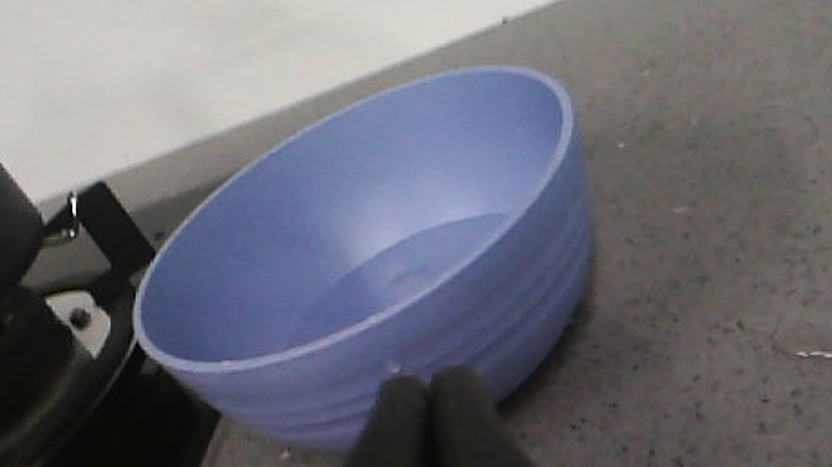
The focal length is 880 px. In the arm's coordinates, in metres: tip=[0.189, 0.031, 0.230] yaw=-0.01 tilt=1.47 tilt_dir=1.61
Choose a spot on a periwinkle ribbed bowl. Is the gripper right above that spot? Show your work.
Periwinkle ribbed bowl: pixel (407, 238)
Going straight down, the gripper lands: below the picture
Offset right in the picture ~ -0.047 m
Offset up in the picture ~ 0.215 m
Picture right, in the arm's axes = (cos(yaw), sin(yaw)) = (cos(-0.01), sin(-0.01)) = (1.000, -0.010)
Picture up, in the arm's axes = (-sin(yaw), cos(yaw)) = (0.010, 1.000)
Move = offset right * picture right + offset up * picture up = -0.047 * (1.000, -0.010) + 0.215 * (0.010, 1.000) = (-0.045, 0.215) m
Target = tip + move = (0.189, 0.031) + (-0.045, 0.215) = (0.144, 0.246) m
Distance to move = sqrt((-0.045)**2 + 0.215**2) = 0.220 m
Lined up (within 0.02 m)? 0.220 >= 0.02, so no
